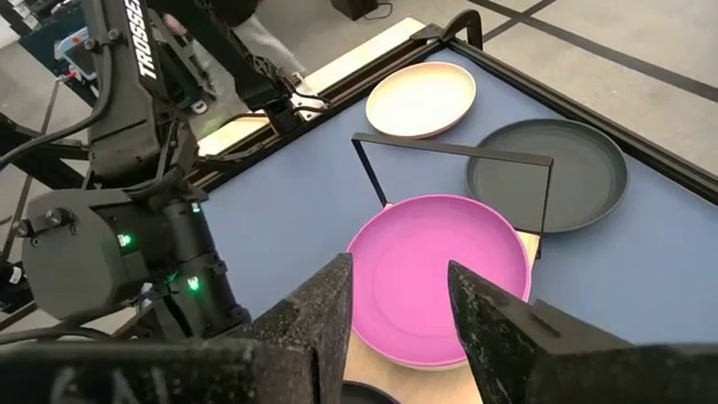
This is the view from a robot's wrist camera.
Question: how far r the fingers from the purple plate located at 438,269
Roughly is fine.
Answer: It's 29 cm.

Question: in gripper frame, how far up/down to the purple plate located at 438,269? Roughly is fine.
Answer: Move the gripper 15 cm down.

